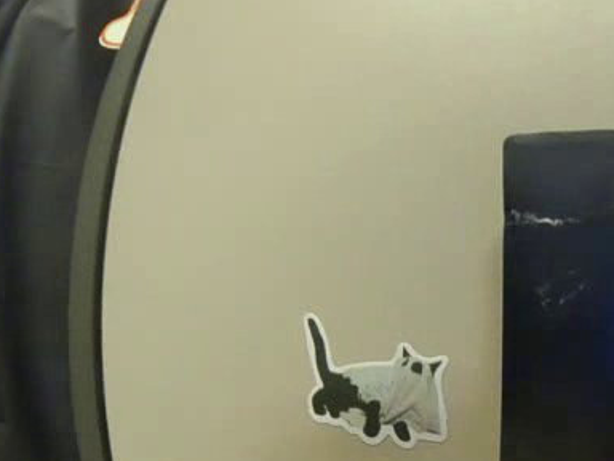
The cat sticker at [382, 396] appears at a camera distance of 5.7 inches.
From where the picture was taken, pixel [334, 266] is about 6.4 inches away.
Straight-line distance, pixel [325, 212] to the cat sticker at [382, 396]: 2.7 inches.
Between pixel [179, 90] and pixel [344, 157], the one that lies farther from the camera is pixel [179, 90].
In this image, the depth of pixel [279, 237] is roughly 6.8 inches.
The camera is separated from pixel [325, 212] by 6.6 inches.
